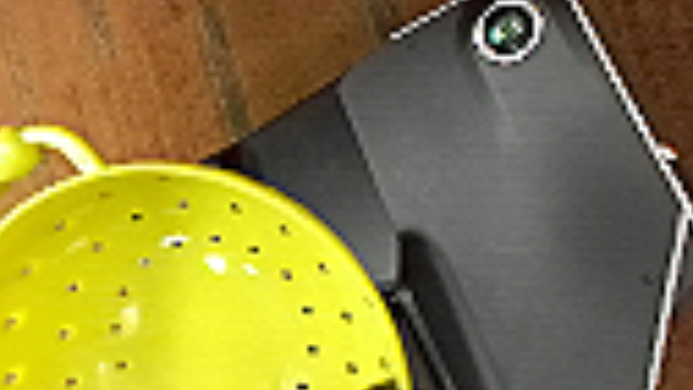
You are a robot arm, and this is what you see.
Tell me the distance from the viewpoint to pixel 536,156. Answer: The camera is 42.9 centimeters from pixel 536,156.
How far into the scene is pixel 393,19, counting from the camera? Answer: Roughly 75.4 centimeters from the viewpoint.
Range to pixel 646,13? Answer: The depth is 61.6 centimeters.
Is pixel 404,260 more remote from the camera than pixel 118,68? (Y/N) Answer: N
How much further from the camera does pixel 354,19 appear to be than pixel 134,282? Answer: 62.8 centimeters behind.
